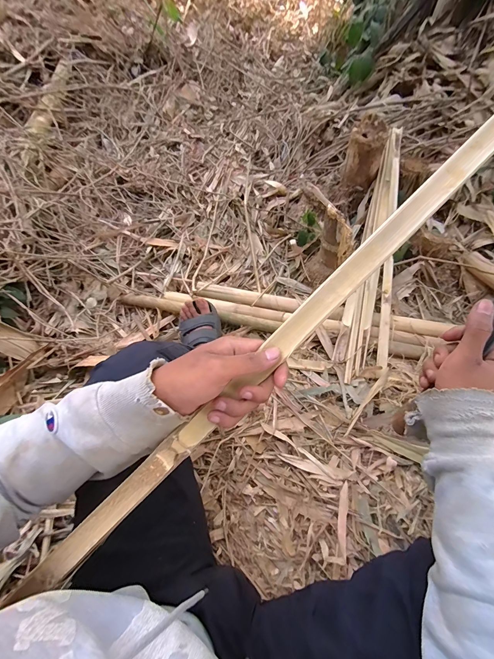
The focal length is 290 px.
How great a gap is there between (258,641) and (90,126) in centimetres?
217.7

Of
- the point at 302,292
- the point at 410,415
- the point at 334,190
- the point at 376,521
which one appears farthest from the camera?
the point at 334,190

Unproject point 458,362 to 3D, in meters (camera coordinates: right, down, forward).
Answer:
(0.197, 0.032, 0.244)

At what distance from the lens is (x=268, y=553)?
1.832 ft

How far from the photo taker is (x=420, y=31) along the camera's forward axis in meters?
1.455

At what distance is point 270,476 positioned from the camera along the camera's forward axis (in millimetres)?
652

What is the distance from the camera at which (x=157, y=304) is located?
97.5 centimetres

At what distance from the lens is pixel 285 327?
0.283m

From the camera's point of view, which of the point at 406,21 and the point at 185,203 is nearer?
the point at 185,203

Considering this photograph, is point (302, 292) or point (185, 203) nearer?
point (302, 292)

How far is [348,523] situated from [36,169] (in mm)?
1552

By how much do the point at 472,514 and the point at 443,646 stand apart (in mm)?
102

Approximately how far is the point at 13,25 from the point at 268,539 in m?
2.724

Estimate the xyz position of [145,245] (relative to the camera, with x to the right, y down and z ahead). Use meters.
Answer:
(-0.366, -0.309, 1.174)

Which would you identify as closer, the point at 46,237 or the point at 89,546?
the point at 89,546

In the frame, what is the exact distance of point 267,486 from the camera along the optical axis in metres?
0.645

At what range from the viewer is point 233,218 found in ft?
4.174

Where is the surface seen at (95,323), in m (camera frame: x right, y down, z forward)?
(-0.442, -0.011, 0.946)

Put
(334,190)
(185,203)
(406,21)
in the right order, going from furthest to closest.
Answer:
(406,21) > (185,203) > (334,190)

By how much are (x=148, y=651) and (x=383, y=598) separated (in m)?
0.219

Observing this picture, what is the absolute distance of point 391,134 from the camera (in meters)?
1.031

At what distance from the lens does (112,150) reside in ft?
5.390

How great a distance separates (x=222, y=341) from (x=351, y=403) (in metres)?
0.571
